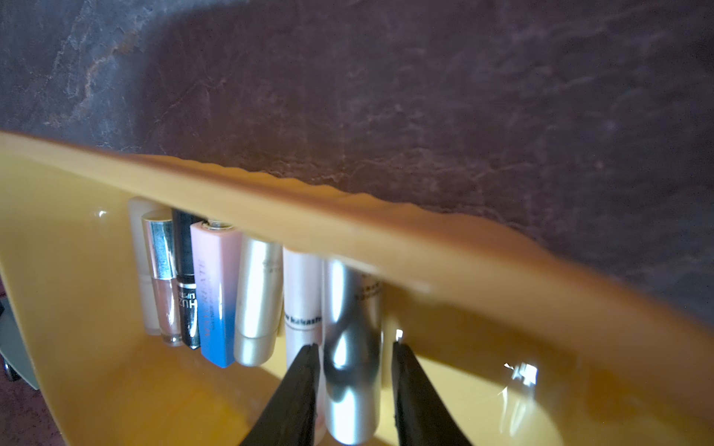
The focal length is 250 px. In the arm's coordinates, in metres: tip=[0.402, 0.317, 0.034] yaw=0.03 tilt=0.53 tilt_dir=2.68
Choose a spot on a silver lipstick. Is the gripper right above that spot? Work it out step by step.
Silver lipstick: pixel (350, 402)
Spot straight below the gripper: (353, 360)
Offset right in the image ≈ 0.002 m
Offset up in the image ≈ -0.010 m
Image right, in the arm's axes = (cos(yaw), sin(yaw)) = (cos(0.03), sin(0.03)) = (1.000, 0.030)
Image up, in the arm's axes = (-sin(yaw), cos(yaw)) = (-0.030, 1.000)
Move = offset right × image right + offset up × image up = 0.002 × (1.000, 0.030) + (-0.010) × (-0.030, 1.000) = (0.002, -0.010) m
New position = tip + move = (0.402, 0.317) + (0.002, -0.010) = (0.404, 0.307) m
Length of the move = √(0.002² + (-0.010)²) = 0.010 m
Lined up (within 0.02 m)? 0.010 < 0.02, so yes
